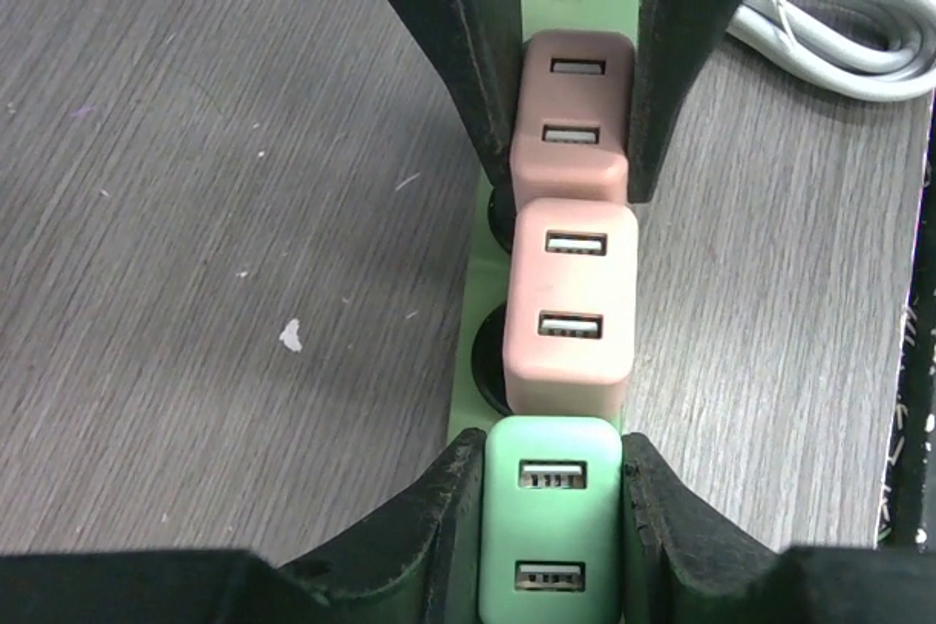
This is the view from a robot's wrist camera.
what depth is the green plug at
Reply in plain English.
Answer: Estimated at 12 centimeters.
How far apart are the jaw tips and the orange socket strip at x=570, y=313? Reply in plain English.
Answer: That's about 4 centimeters.
